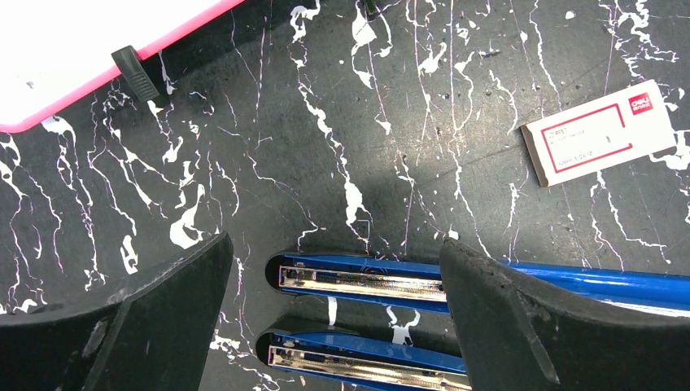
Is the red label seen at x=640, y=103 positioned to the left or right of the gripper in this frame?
Right.
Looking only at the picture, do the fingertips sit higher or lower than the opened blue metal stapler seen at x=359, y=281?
In the picture, the fingertips appear higher than the opened blue metal stapler seen at x=359, y=281.
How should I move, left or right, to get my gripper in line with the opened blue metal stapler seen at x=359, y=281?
From what I can see, right.
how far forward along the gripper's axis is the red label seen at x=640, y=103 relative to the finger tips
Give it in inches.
I'd say 3.2 inches.
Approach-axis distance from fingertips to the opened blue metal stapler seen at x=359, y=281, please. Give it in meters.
About 0.015 meters.
